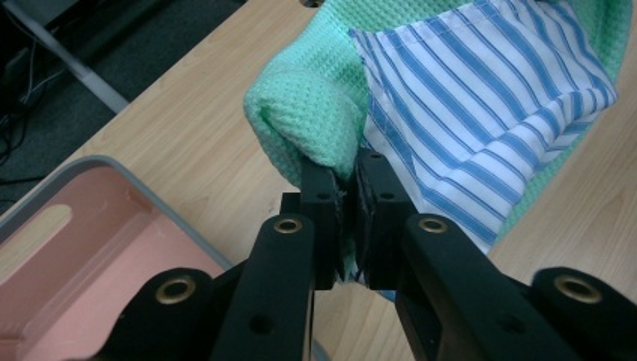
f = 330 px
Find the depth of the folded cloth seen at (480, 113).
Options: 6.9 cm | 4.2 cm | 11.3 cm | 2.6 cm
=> 11.3 cm
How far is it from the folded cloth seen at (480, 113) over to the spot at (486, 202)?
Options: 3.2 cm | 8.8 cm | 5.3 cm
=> 3.2 cm
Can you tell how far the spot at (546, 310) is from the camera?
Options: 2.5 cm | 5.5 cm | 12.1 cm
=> 5.5 cm
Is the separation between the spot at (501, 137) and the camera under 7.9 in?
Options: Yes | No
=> Yes
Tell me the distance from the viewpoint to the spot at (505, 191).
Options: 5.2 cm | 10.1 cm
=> 10.1 cm
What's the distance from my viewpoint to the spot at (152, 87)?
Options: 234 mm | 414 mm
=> 414 mm
